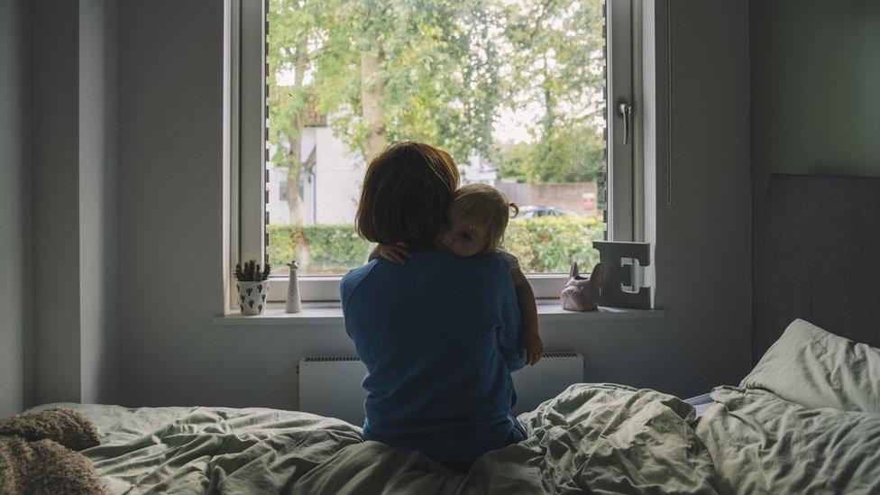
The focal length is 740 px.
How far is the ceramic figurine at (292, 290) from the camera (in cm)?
247.7
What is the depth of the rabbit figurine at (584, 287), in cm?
250.4
